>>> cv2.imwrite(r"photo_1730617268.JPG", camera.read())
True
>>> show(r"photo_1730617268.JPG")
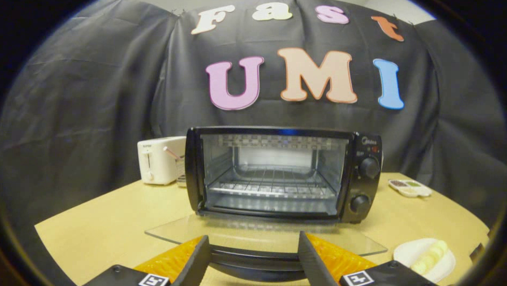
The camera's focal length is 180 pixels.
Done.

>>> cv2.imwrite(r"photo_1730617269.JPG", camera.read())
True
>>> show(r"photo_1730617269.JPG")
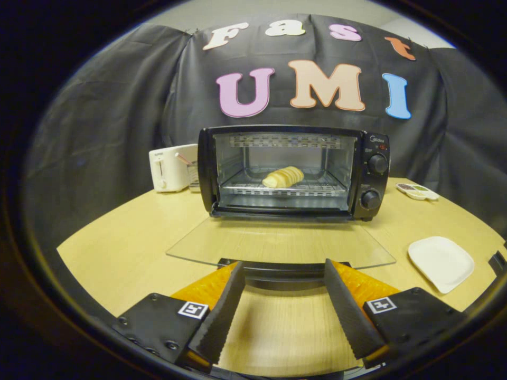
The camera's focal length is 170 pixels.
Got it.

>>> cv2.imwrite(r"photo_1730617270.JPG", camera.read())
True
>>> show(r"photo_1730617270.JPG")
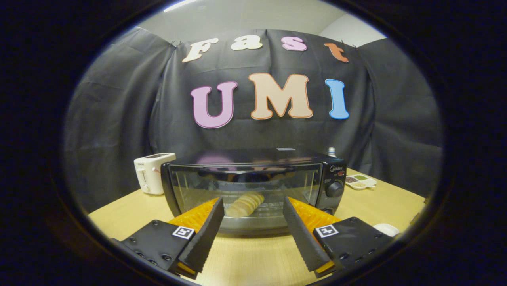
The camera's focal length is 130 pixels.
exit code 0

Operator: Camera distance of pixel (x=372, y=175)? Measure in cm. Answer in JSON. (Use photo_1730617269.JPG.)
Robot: {"answer_cm": 25.1}
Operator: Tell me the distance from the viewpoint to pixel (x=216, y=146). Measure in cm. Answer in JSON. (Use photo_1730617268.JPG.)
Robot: {"answer_cm": 33.5}
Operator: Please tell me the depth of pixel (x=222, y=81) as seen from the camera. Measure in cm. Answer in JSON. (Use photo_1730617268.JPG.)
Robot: {"answer_cm": 80.4}
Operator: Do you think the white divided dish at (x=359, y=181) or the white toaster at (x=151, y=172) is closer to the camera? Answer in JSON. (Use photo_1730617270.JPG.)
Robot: {"answer": "white toaster"}
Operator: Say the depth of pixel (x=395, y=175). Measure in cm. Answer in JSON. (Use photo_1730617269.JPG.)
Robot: {"answer_cm": 68.1}
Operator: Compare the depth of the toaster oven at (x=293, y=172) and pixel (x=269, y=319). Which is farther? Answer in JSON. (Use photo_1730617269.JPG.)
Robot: {"answer": "toaster oven at (x=293, y=172)"}
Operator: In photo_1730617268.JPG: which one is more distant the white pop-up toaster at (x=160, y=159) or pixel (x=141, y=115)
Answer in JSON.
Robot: {"answer": "pixel (x=141, y=115)"}
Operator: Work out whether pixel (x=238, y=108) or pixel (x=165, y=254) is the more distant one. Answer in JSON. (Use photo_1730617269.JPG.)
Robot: {"answer": "pixel (x=238, y=108)"}
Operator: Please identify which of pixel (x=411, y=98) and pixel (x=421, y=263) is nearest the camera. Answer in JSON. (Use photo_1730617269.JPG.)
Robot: {"answer": "pixel (x=421, y=263)"}
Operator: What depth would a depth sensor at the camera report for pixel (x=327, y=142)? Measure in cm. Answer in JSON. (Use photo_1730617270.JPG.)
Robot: {"answer_cm": 68.9}
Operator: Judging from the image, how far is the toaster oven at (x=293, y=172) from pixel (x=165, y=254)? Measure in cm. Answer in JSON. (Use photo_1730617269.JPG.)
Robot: {"answer_cm": 30.6}
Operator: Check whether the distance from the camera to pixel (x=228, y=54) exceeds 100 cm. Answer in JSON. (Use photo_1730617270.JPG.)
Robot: {"answer": false}
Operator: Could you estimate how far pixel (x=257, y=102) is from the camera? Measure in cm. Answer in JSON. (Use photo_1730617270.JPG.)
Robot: {"answer_cm": 65.2}
